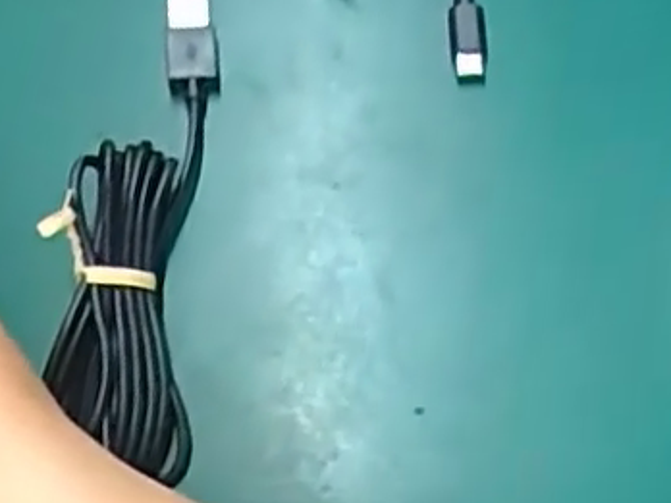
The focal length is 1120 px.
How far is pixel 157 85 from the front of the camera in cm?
36.8

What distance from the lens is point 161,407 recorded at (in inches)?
11.55

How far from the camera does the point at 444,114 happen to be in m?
0.319

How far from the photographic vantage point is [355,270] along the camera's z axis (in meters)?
0.309

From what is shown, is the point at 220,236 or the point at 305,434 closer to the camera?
the point at 305,434

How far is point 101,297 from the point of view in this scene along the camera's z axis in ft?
0.945

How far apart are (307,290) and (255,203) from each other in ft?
0.105

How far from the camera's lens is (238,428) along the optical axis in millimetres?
291

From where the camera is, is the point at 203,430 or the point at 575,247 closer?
the point at 203,430

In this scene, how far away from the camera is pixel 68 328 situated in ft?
0.958

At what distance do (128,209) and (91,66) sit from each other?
93 mm

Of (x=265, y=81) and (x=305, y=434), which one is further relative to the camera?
(x=265, y=81)

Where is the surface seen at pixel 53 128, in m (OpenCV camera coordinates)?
(-0.102, -0.044, 0.404)

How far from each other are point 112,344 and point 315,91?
9.4 cm

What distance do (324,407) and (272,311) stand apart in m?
0.031

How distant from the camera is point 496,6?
0.326m

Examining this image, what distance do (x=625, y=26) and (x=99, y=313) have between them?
0.631 feet

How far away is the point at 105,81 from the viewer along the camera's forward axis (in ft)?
1.243

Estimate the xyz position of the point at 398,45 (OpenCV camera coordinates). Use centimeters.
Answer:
(1.8, -6.0, 32.5)

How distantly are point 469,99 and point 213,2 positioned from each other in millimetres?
83

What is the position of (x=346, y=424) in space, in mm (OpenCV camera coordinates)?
(3, 45, 291)
